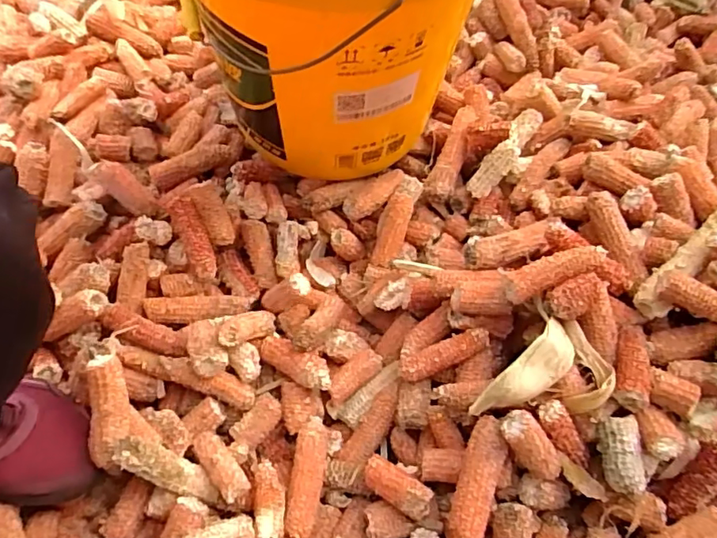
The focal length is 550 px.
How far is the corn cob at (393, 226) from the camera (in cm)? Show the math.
Edges: (410, 176), (380, 266)
Real span ≈ 11.4 cm
Span in pixels = √((410 − 380)² + (266 − 176)²) = 95 px
Depth = focal length × real span ÷ span in pixels = 550 × 11.4 ÷ 95 = 66.0 cm
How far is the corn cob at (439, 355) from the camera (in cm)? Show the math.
Edges: (401, 375), (488, 334)
Real span ≈ 9.4 cm
Span in pixels = √((488 − 401)² + (375 − 334)²) = 96 px
Depth = focal length × real span ÷ span in pixels = 550 × 9.4 ÷ 96 = 53.9 cm
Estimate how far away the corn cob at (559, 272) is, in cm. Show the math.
Edges: (505, 294), (603, 249)
Real span ≈ 9.9 cm
Span in pixels = √((603 − 505)² + (294 − 249)²) = 108 px
Depth = focal length × real span ÷ span in pixels = 550 × 9.9 ÷ 108 = 50.4 cm
